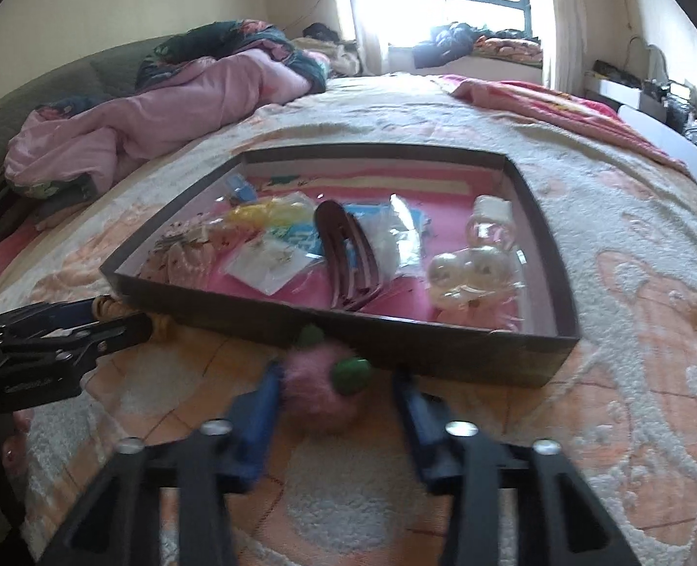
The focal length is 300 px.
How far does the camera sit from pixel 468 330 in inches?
4.06

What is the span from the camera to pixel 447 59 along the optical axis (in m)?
1.927

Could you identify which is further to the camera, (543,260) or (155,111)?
(155,111)

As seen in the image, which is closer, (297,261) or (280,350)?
(280,350)

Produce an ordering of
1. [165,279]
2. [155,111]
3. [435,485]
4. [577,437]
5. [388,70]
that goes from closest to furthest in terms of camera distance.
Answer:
[435,485] → [577,437] → [165,279] → [155,111] → [388,70]

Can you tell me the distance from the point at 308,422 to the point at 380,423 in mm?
31

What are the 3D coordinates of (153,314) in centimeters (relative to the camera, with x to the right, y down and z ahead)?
(-12.3, 1.9, 15.9)

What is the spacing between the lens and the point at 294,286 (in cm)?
17.4

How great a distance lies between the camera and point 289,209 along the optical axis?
0.210 metres

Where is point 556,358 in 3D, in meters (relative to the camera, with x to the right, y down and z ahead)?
(0.087, 0.030, 0.100)

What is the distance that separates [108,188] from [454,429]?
0.813 meters

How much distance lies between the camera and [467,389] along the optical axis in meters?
0.123

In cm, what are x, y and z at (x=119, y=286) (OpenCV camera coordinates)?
(-16.4, 0.0, 16.9)

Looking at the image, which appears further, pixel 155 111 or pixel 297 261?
pixel 155 111

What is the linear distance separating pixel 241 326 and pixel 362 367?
7.2 cm

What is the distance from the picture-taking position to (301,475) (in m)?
0.099

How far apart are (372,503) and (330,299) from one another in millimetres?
109

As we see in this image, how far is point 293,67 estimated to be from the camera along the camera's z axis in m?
0.907

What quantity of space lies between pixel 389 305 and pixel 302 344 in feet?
0.216

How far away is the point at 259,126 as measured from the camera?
24.20 inches

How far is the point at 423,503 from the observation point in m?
0.085

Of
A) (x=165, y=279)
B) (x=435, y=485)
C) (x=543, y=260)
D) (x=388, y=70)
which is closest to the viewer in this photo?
(x=435, y=485)

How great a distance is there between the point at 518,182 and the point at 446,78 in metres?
1.359
